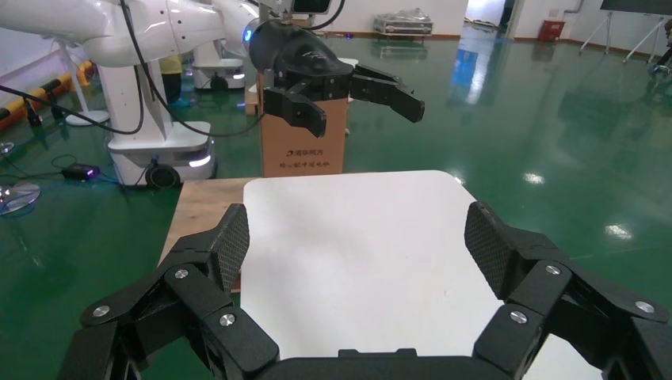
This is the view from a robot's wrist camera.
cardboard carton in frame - yes
